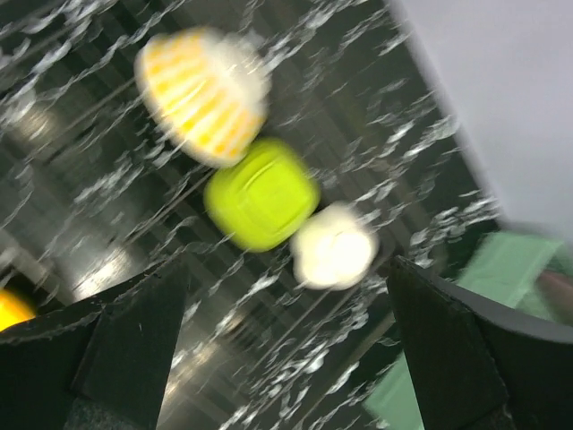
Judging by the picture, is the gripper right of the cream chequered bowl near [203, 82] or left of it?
right
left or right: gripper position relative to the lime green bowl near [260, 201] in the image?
right
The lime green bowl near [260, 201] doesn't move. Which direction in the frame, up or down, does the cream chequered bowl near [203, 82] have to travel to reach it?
down
